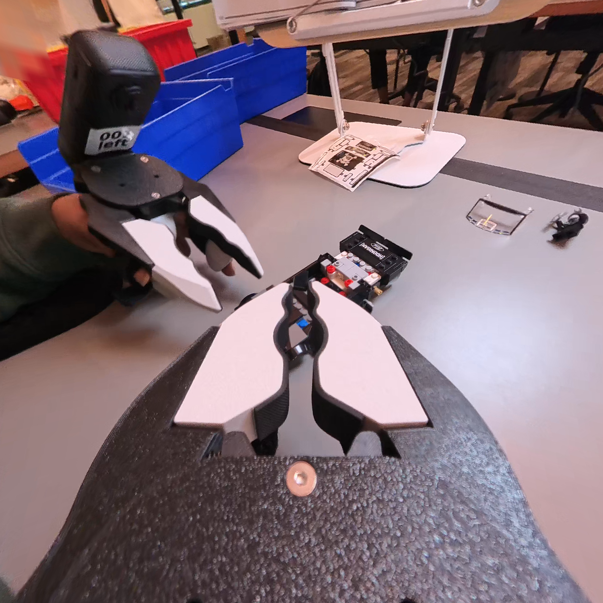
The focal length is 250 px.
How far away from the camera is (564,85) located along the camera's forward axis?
6.821 ft

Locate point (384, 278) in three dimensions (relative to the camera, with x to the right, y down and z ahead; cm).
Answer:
(7.4, -2.1, 22.5)

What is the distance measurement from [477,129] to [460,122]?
39mm

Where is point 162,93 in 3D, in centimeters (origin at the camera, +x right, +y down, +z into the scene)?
(-27.8, -41.5, 50.5)

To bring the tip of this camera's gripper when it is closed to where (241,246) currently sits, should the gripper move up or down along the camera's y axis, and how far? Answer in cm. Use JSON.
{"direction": "up", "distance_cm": 4.0}

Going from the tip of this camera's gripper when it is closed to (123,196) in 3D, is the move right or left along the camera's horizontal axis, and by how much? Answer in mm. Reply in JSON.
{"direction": "left", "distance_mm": 135}

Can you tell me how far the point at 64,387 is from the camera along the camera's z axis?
230 mm

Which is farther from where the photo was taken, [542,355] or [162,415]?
[542,355]

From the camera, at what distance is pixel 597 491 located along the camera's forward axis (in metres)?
0.138

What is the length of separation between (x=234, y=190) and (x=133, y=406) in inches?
15.83

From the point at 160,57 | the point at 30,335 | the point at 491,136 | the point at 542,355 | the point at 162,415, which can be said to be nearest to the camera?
the point at 162,415

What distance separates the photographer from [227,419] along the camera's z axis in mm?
64

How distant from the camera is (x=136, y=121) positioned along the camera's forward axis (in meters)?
0.187

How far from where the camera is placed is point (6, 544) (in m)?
0.164

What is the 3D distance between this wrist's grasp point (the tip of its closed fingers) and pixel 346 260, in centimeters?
10.9

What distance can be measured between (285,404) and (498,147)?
48.0 centimetres

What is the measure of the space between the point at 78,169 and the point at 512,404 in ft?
1.149

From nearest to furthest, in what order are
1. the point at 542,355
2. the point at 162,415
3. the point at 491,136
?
the point at 162,415
the point at 542,355
the point at 491,136

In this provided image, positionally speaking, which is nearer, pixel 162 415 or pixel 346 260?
pixel 162 415

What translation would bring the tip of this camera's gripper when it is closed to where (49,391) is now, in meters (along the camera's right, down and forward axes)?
(-0.229, 0.090, 0.085)

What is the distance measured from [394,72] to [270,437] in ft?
11.847

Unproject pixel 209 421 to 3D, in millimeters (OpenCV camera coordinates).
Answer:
(-23, 30, 64)

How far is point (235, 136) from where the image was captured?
477 millimetres

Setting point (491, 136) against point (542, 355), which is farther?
point (491, 136)

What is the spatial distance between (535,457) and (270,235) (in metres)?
0.304

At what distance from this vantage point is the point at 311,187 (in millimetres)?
375

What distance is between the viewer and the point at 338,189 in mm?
361
